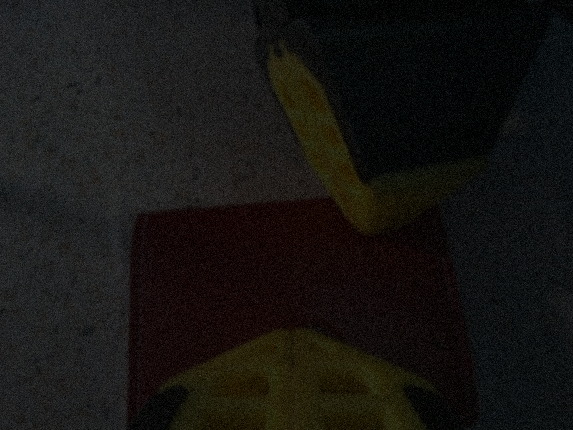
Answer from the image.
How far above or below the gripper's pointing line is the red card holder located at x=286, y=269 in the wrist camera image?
3mm up.
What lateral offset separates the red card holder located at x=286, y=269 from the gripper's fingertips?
2mm left.
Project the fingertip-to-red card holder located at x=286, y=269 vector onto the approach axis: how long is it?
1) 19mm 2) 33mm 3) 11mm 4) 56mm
2
